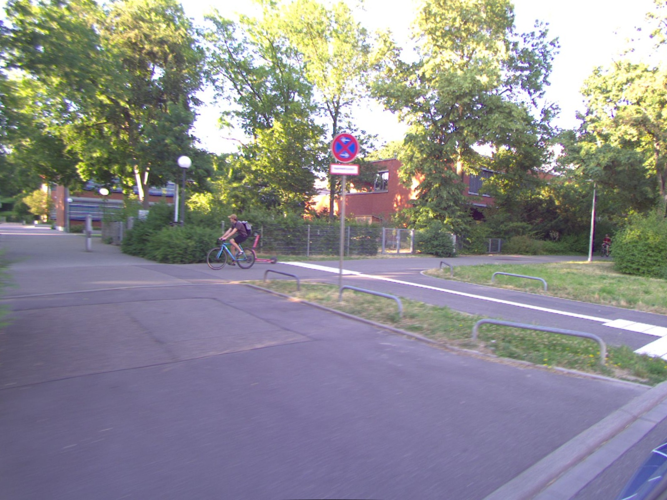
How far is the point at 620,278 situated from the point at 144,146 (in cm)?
1772

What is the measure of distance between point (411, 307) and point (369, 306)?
0.76 m

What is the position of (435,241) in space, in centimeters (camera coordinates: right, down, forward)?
(563, -46, 2288)

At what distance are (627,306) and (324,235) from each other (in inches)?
524

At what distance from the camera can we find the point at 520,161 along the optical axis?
3164 cm

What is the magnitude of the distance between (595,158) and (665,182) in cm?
363

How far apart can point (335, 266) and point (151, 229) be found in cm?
724

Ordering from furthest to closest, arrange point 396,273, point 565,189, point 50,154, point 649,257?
point 565,189, point 50,154, point 649,257, point 396,273

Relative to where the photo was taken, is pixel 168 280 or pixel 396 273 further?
pixel 396 273

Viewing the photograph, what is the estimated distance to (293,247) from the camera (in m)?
19.3

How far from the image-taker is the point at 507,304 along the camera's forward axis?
28.7 feet

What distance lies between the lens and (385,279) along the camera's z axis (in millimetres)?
11743

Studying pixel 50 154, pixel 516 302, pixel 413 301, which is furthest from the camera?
pixel 50 154

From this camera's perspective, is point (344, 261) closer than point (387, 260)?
Yes

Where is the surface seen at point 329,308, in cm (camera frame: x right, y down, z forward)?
(-7, 100, 744)

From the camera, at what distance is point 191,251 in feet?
48.0

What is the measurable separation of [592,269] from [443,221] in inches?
328

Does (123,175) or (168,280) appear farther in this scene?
(123,175)

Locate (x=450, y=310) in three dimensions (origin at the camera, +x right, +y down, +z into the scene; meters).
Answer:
(1.95, 0.96, 6.89)

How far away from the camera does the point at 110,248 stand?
21601 mm

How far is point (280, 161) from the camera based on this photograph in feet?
107

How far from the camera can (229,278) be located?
10780mm

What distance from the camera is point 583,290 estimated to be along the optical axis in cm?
1068
